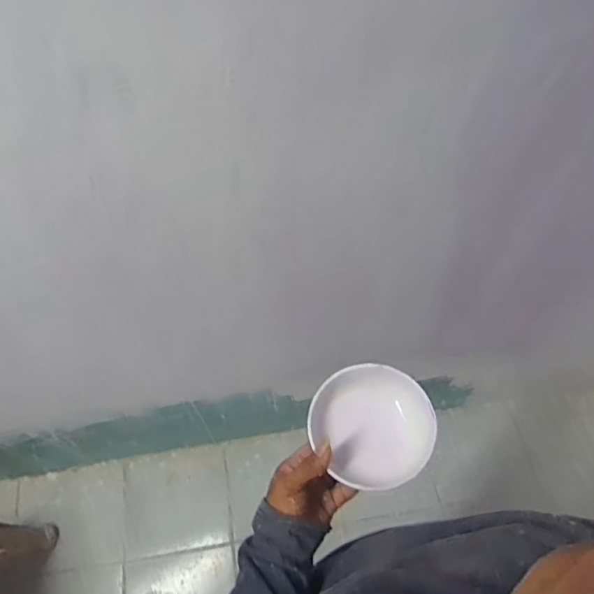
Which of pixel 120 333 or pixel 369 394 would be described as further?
pixel 120 333

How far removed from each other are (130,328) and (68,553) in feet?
2.598

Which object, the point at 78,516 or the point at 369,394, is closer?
the point at 369,394

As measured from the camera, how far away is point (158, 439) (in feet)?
4.326

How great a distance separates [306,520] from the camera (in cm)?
54.6

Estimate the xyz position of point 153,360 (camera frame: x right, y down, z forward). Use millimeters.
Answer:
(-336, 150, 1193)

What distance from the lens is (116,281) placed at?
3.472ft

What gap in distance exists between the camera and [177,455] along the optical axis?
1546 mm

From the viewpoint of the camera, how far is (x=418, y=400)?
0.590m

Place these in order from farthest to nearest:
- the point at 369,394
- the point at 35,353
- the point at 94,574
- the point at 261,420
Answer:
the point at 94,574 > the point at 261,420 > the point at 35,353 > the point at 369,394

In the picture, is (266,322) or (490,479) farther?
(490,479)

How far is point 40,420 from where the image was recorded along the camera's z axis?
4.069 ft

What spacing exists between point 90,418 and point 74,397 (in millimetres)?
71

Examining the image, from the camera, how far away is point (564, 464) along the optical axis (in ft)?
5.089

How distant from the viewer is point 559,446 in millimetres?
1551

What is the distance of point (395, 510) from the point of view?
5.077 feet

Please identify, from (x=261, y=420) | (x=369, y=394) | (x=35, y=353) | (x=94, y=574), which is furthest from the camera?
(x=94, y=574)

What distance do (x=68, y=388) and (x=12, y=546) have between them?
480 mm

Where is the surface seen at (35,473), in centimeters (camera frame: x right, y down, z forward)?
(-76.2, 51.4, 148.4)

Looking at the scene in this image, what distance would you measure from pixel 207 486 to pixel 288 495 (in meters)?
1.074

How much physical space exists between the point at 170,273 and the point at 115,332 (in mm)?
213

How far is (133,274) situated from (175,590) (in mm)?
918

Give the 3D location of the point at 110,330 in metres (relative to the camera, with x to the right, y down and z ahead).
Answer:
(-0.416, 0.074, 1.138)
